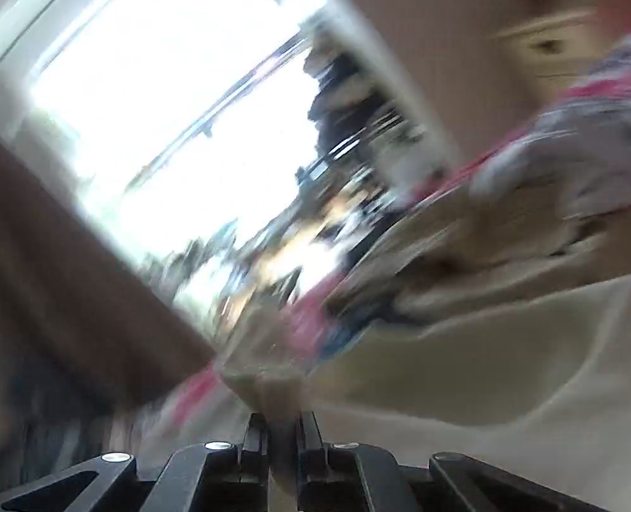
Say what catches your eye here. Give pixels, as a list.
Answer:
- garment (265,377)
- bright window (170,86)

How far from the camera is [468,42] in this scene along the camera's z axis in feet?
5.008

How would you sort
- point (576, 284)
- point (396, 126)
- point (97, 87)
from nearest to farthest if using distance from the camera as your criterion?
1. point (576, 284)
2. point (396, 126)
3. point (97, 87)

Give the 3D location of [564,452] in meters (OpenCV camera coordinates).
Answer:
(0.174, 0.129, 0.275)

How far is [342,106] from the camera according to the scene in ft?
6.651

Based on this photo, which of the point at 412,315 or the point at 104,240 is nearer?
the point at 412,315

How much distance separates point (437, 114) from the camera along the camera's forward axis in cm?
165.6

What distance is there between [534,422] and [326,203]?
6.975 ft

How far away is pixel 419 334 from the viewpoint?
430 mm

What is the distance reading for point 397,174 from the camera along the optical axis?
198.2cm

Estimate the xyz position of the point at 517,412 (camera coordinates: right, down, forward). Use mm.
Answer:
(163, 120, 342)

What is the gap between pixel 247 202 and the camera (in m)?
3.228

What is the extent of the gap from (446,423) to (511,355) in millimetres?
81

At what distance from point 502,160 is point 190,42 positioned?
2.898 metres

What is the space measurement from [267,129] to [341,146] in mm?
1128

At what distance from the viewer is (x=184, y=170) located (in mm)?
3148

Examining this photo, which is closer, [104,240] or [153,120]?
[104,240]

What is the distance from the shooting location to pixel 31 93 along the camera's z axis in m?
2.428
